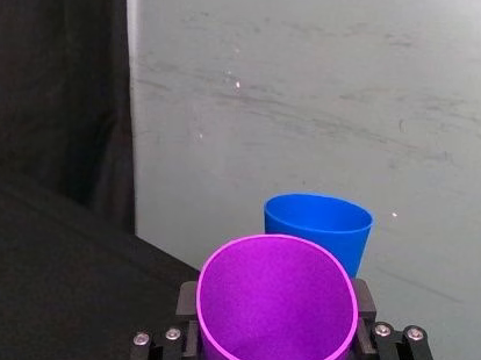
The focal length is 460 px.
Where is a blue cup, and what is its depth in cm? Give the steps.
Pixel: (329, 221)
Opposite edges: (271, 198), (365, 246)
Apparent size = √((365 − 271)² + (246 − 198)²) = 106 px
Real size ≈ 6.6 cm
Depth = focal length × real size ÷ apparent size = 460 × 6.6 ÷ 106 = 28.6 cm
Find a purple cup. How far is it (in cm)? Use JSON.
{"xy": [275, 295], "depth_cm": 17.0}
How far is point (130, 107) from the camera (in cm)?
104.8
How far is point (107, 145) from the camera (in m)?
1.028
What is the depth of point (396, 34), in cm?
62.0
